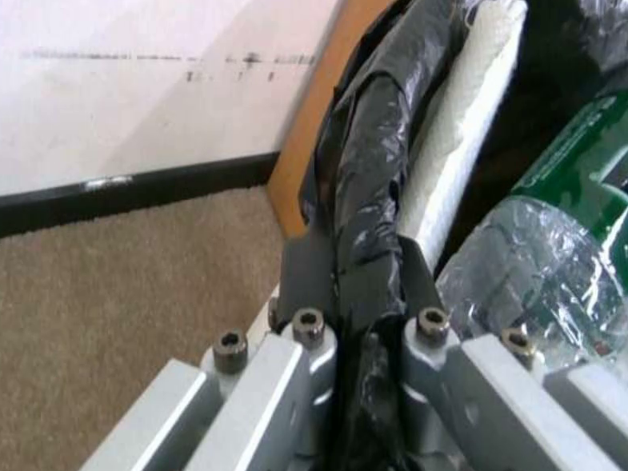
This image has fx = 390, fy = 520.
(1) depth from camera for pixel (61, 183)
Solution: About 17.7 inches
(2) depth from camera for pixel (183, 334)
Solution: About 19.9 inches
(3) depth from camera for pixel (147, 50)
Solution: About 15.5 inches
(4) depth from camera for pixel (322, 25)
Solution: About 19.8 inches
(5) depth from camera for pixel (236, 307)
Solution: About 22.1 inches
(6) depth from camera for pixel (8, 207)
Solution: About 16.7 inches
